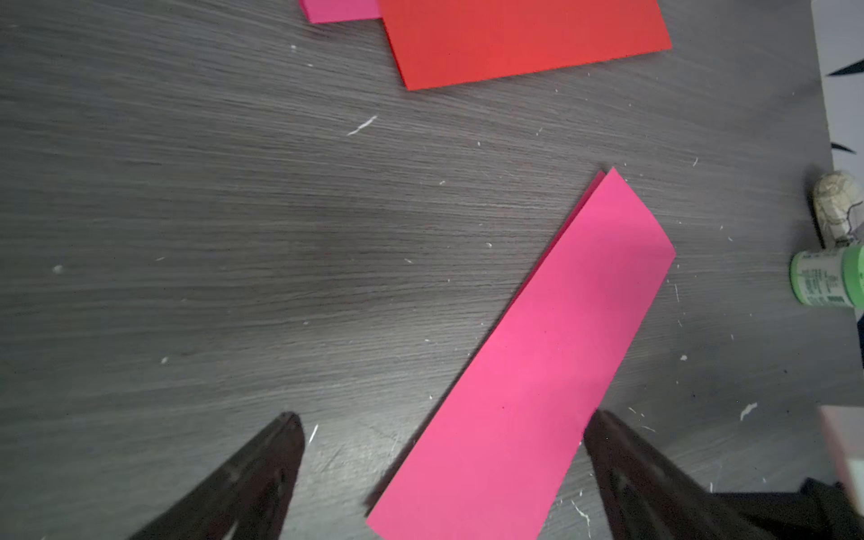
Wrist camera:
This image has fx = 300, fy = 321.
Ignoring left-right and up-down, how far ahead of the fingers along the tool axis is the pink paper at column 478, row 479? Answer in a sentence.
Measured along the approach axis, the fingertips are short of the pink paper at column 478, row 479 by 2 inches.
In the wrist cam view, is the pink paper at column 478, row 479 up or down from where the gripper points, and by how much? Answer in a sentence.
The TCP, moving up or down in the tool frame to center on the pink paper at column 478, row 479, needs to go 5 inches down.
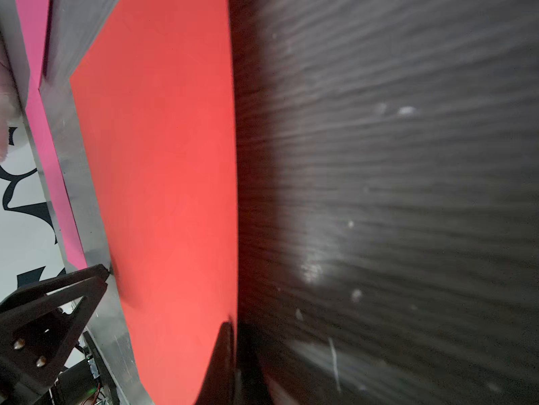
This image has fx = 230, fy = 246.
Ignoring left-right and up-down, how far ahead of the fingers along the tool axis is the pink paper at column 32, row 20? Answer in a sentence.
Measured along the approach axis, the fingertips are short of the pink paper by 8 inches.
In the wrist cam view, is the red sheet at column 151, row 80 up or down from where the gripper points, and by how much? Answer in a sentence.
The TCP, moving up or down in the tool frame to center on the red sheet, needs to go 3 inches up.
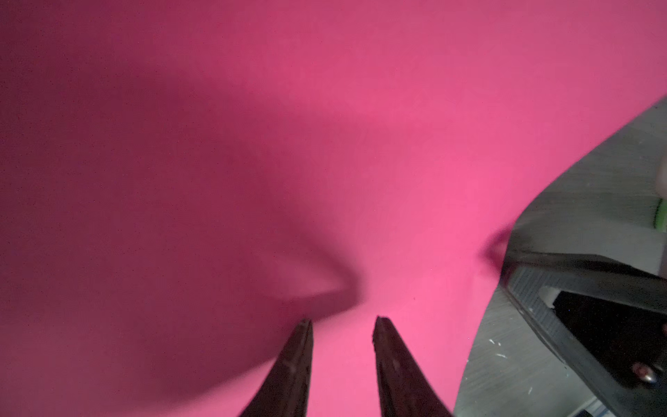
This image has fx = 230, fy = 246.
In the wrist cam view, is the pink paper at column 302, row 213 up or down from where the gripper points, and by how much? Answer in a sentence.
The TCP, moving up or down in the tool frame to center on the pink paper, needs to go 2 inches up.
